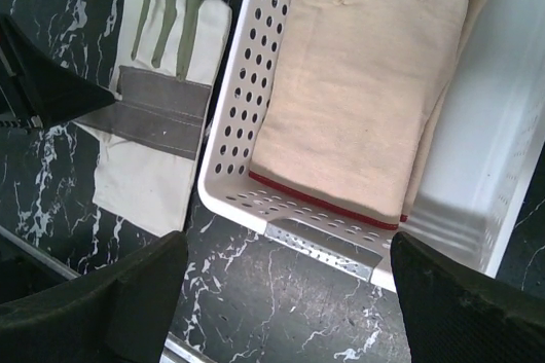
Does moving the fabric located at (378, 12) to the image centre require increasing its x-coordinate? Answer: no
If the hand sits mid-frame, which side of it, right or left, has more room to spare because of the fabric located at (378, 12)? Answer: left
